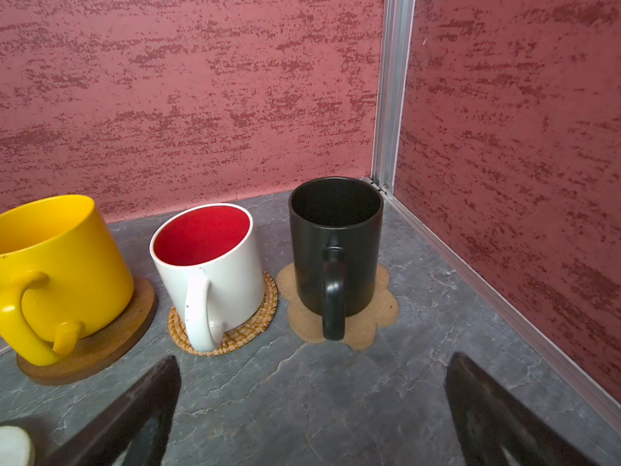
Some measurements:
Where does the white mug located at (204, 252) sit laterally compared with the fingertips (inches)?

left 4.2 in

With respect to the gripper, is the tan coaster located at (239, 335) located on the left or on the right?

left

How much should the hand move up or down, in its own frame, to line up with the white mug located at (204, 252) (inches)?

down 2.4 in

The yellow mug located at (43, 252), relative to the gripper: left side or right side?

left

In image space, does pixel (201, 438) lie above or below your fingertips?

below

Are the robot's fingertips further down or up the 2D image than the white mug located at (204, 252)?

down

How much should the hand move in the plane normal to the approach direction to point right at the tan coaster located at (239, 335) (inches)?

left 2.5 in, down 4.3 in

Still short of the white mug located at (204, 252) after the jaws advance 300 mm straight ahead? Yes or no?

no

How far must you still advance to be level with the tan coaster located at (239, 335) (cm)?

approximately 11.1 cm

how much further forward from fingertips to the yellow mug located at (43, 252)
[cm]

approximately 9.7 cm

